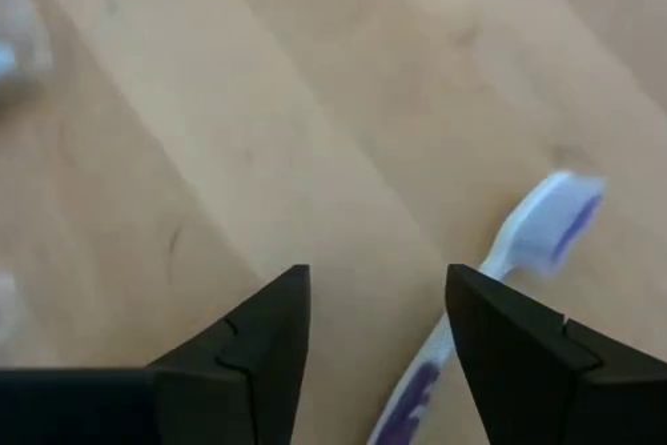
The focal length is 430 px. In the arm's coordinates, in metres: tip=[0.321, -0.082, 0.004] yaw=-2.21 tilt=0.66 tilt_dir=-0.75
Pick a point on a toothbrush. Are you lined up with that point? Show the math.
Toothbrush: at (549, 220)
Going straight down, the gripper lands at: (373, 283)
Offset right in the image ≈ 0.047 m
Offset up in the image ≈ 0.017 m
Image right, in the arm's axes = (cos(yaw), sin(yaw)) = (cos(-2.21), sin(-2.21)) = (-0.597, -0.803)
Image up, in the arm's axes = (-sin(yaw), cos(yaw)) = (0.803, -0.597)
Move = offset right * image right + offset up * image up = 0.047 * (-0.597, -0.803) + 0.017 * (0.803, -0.597) = (-0.014, -0.048) m
Goal = tip + move = (0.321, -0.082) + (-0.014, -0.048) = (0.307, -0.130) m
Length of the move = sqrt((-0.014)^2 + (-0.048)^2) = 0.050 m
Lined up (within 0.02 m)? 0.050 >= 0.02, so no
